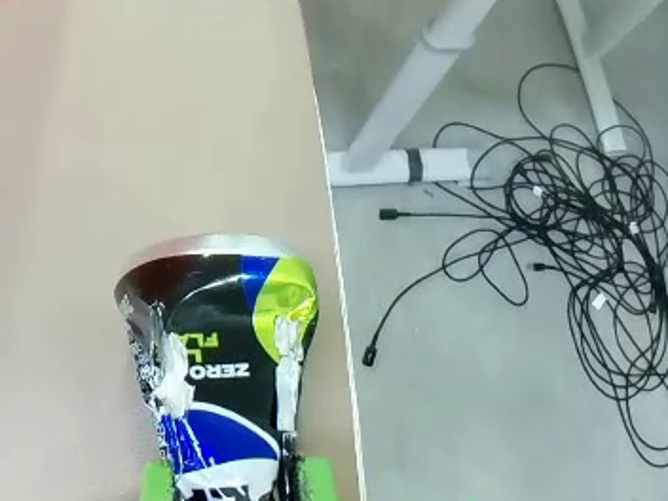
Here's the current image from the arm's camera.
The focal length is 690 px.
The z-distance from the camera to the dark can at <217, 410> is 12.9cm.
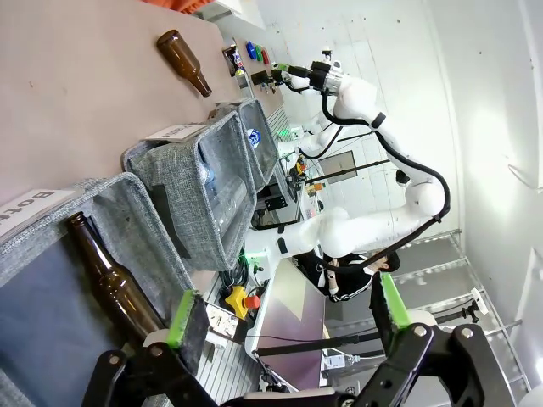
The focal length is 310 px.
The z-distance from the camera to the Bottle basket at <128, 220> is 37.1cm.
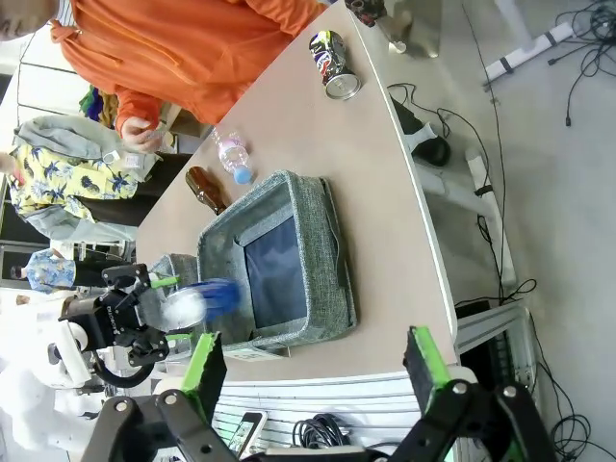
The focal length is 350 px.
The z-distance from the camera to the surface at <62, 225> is 130.0cm.
